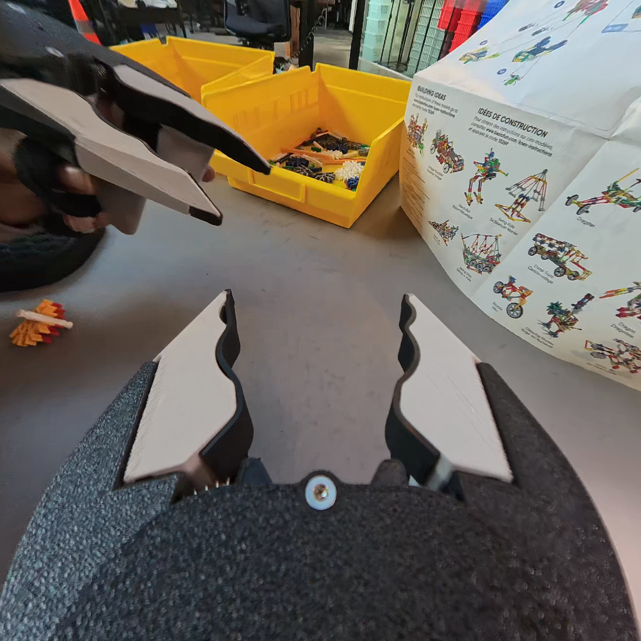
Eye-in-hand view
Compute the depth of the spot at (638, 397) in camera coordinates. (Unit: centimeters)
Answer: approx. 22.2 centimeters
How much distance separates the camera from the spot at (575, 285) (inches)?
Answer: approx. 8.2 inches
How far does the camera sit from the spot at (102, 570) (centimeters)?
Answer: approx. 4.4 centimeters
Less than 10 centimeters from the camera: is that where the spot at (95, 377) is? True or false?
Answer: false
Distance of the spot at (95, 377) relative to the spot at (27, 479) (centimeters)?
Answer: approx. 6.6 centimeters
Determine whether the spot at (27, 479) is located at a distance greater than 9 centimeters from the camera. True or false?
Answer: true
